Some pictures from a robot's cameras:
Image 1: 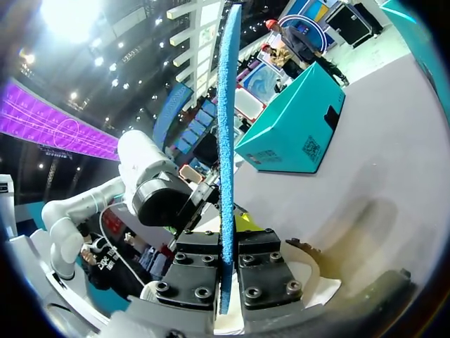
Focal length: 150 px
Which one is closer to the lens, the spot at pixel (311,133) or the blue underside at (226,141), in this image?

Looks like the blue underside at (226,141).

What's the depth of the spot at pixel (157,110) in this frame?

The depth is 710 centimetres.

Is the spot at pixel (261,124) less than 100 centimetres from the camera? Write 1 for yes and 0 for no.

1

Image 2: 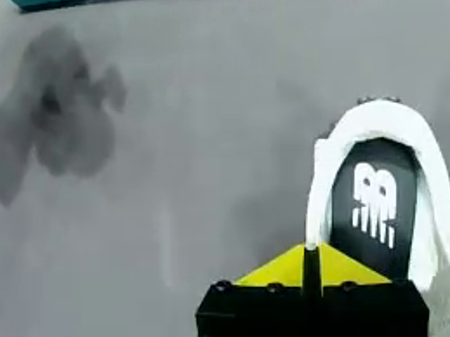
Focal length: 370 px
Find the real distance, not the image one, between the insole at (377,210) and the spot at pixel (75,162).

Close to 30 centimetres.

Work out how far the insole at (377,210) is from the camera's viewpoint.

It's 21 centimetres away.

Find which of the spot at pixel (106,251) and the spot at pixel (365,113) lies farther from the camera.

It's the spot at pixel (106,251).

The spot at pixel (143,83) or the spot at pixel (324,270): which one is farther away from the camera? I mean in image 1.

The spot at pixel (143,83), by depth.

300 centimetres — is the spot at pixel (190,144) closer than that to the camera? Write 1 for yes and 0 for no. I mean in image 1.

0

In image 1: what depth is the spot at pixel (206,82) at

I'd say 787 centimetres.

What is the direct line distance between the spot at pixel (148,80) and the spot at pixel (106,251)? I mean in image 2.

I get 17 centimetres.

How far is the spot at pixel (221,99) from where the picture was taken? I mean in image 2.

Looks like 33 centimetres.

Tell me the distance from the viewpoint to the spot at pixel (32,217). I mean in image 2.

The spot at pixel (32,217) sits about 39 centimetres away.

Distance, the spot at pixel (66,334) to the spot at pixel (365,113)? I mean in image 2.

About 38 centimetres.

